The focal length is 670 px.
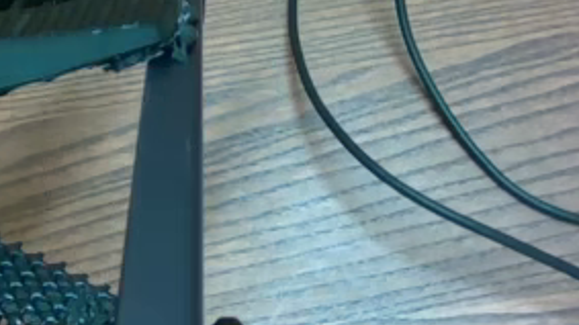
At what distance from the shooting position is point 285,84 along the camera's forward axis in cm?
33.9

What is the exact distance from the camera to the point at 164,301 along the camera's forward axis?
7.6 centimetres

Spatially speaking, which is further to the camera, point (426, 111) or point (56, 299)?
point (426, 111)

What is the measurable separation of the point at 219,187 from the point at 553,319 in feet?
0.499

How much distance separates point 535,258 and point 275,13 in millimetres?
168

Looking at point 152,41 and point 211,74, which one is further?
point 211,74

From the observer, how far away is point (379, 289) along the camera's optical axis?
309 millimetres

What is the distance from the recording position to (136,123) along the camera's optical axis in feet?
1.081

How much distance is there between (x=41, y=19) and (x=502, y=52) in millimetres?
298

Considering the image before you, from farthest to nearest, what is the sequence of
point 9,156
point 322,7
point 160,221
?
point 322,7 → point 9,156 → point 160,221

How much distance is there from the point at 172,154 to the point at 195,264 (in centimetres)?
1.6

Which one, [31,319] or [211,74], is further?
[211,74]

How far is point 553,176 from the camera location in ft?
1.074

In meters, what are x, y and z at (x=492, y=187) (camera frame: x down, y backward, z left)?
(0.010, -0.325, -0.090)

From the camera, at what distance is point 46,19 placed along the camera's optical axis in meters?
0.085

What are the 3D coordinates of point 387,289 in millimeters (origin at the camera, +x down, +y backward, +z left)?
(55, -309, -41)

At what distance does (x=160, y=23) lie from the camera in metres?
0.090

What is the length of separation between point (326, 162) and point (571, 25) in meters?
0.141

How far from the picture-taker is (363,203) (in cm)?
32.1

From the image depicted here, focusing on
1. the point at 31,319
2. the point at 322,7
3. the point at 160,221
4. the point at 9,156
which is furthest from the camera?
the point at 322,7

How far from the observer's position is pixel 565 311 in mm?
309

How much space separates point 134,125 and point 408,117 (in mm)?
134

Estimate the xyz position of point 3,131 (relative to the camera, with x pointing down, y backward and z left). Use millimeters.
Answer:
(-15, -325, 148)
